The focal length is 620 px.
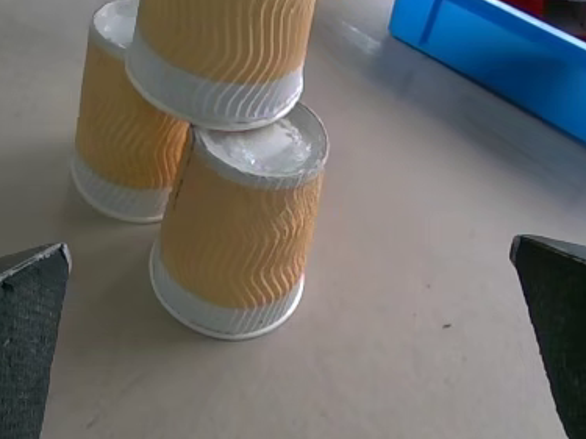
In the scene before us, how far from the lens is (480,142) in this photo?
403mm

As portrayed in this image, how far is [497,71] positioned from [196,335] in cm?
30.4

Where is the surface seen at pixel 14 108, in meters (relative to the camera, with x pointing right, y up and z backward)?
(-0.158, 0.063, -0.334)

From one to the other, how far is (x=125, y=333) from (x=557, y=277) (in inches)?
7.67

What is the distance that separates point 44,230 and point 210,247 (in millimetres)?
93

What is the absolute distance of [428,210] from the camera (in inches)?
13.48

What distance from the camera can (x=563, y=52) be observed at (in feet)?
1.327

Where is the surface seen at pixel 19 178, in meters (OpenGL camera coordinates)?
(-0.138, 0.020, -0.298)

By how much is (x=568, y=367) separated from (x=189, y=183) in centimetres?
16.6

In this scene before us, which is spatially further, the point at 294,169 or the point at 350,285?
the point at 350,285

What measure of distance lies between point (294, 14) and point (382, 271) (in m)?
0.141

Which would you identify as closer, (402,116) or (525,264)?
(525,264)

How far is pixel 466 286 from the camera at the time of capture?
1.005 feet

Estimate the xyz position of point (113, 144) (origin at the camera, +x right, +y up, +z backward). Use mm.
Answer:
(-82, 34, -274)

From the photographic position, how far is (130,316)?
25.8 centimetres

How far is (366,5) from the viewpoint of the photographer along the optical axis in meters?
0.511

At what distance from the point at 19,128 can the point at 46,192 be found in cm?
5.3

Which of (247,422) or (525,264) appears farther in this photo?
(247,422)

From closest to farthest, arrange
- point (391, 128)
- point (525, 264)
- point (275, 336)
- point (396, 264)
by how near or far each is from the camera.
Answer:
point (525, 264)
point (275, 336)
point (396, 264)
point (391, 128)

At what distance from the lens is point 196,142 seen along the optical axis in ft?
0.737

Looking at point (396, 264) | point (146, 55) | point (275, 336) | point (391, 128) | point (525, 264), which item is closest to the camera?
point (525, 264)

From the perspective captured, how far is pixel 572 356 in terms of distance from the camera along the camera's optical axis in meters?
0.089

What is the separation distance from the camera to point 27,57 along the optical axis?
368 millimetres
